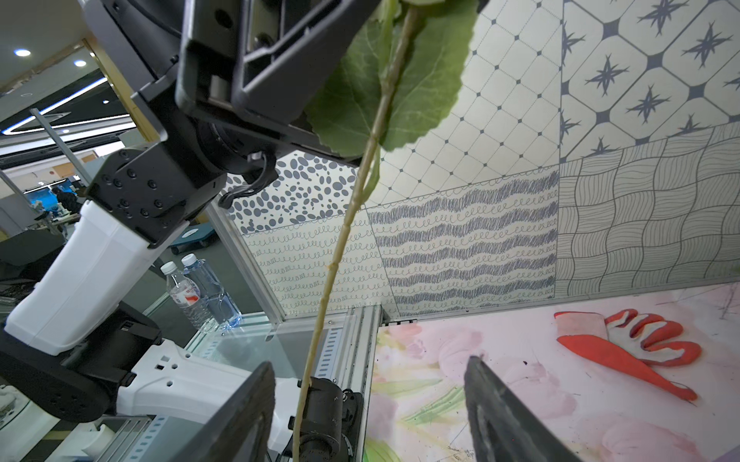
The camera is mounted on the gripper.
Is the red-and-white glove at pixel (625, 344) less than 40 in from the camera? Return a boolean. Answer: true
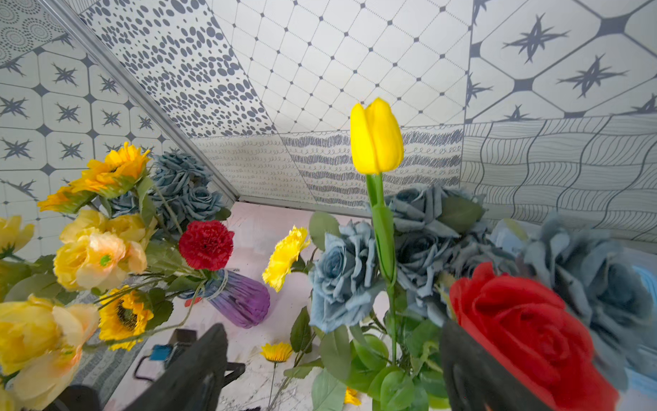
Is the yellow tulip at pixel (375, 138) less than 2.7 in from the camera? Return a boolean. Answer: false
